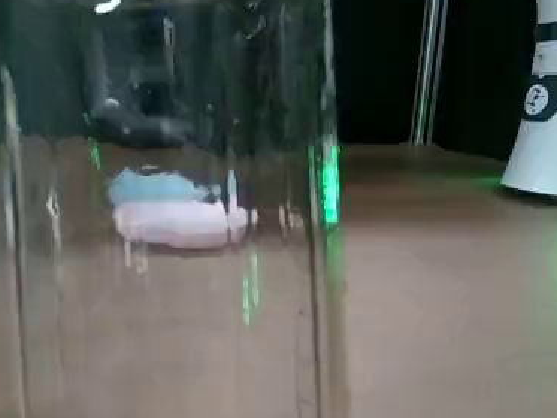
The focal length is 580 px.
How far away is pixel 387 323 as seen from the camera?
1.129 ft

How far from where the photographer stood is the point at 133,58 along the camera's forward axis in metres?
0.087

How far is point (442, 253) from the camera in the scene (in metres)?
0.501

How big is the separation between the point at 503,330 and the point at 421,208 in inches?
13.59

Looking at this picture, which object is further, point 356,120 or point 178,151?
point 356,120

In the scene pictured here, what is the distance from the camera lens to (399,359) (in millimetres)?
298

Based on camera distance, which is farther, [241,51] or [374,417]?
[374,417]

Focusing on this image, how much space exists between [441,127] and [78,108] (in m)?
1.345

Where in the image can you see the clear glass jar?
[156,259]

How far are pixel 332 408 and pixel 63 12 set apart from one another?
80mm

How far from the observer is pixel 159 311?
0.305ft

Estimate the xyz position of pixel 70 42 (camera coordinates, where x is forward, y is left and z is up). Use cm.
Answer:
(8.5, 3.1, 2.5)

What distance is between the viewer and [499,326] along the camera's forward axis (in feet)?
1.148

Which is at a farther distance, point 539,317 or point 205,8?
point 539,317

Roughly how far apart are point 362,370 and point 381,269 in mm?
170

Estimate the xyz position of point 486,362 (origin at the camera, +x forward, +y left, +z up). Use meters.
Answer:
(0.301, -0.104, -0.078)

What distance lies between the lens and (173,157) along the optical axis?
0.299 feet

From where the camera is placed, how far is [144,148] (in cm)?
9.0
